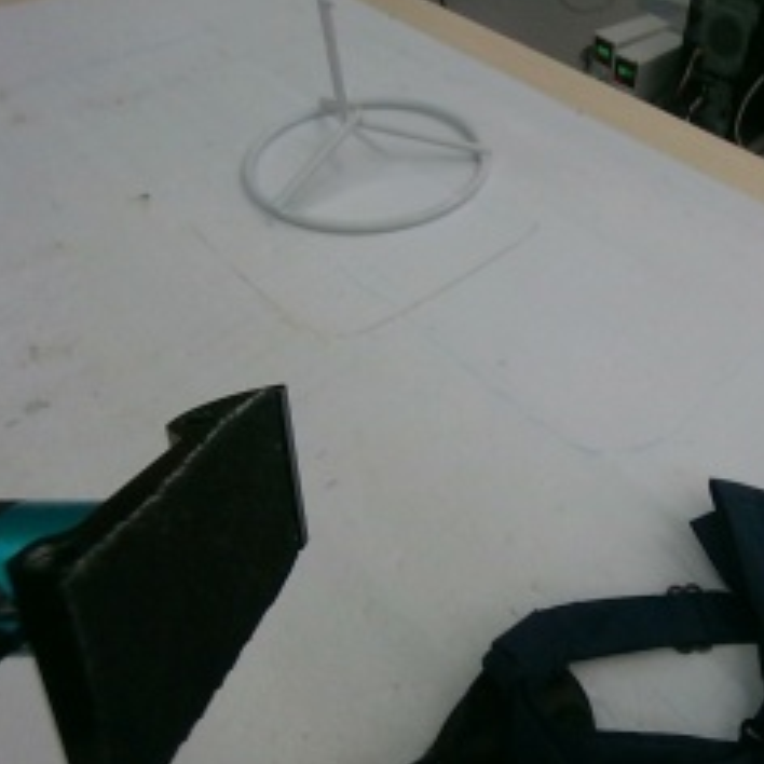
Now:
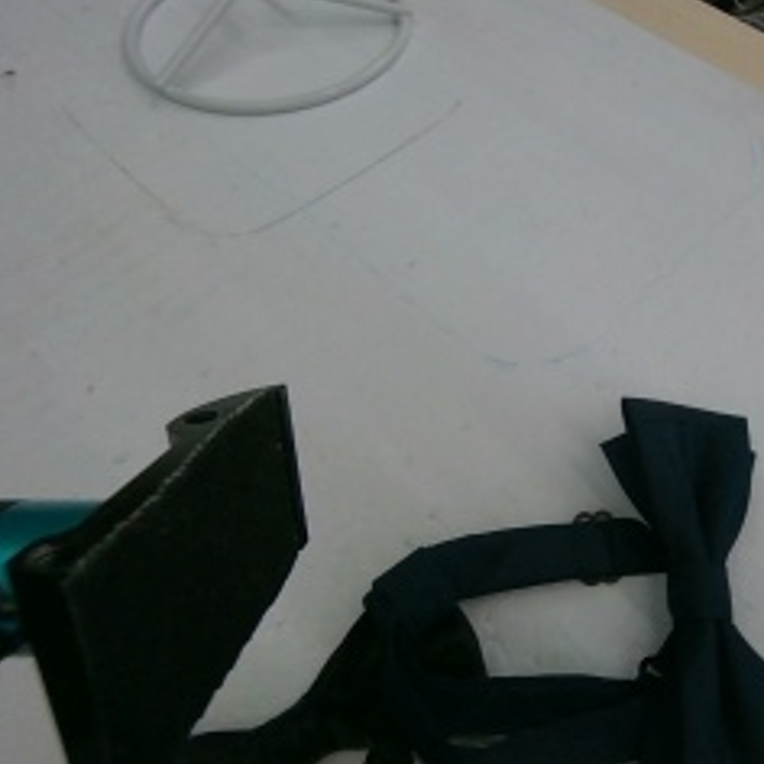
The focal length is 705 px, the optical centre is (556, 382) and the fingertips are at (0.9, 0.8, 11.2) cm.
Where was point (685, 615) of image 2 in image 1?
out of view
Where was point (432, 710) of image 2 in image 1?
[563, 757]
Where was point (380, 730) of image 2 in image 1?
out of view
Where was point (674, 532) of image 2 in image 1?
out of view
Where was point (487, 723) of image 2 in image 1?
out of view
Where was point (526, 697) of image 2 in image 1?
[641, 753]
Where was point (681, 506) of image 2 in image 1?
out of view
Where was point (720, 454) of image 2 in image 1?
out of view
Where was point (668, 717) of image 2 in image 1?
out of view
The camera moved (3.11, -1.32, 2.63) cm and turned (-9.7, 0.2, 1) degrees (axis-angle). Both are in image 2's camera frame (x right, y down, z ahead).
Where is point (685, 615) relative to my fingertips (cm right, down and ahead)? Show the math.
Same point in image 1: out of view, so can't triangulate
Estimated depth: about 19.1 cm
Right of the camera = (x - centre x) * depth / focal length = (685 - 556) * 19.1 / 705 = 3.5 cm
Down from the camera = (y - centre y) * depth / focal length = (615 - 382) * 19.1 / 705 = 6.3 cm
From the fingertips = (right, down, depth) - fingertips = (3.5, 6.3, 19.1) - (0.9, 0.8, 11.2) = (2.6, 5.5, 7.9) cm
If I closed now, would that point be between the fingertips? no
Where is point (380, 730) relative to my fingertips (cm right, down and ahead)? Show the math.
Same point in image 1: out of view, so can't triangulate
Estimated depth: about 17.6 cm
Right of the camera = (x - centre x) * depth / focal length = (380 - 556) * 17.6 / 705 = -4.4 cm
Down from the camera = (y - centre y) * depth / focal length = (730 - 382) * 17.6 / 705 = 8.7 cm
From the fingertips = (right, down, depth) - fingertips = (-4.4, 8.7, 17.6) - (0.9, 0.8, 11.2) = (-5.3, 7.9, 6.4) cm
If I closed now, would that point be between the fingertips? no
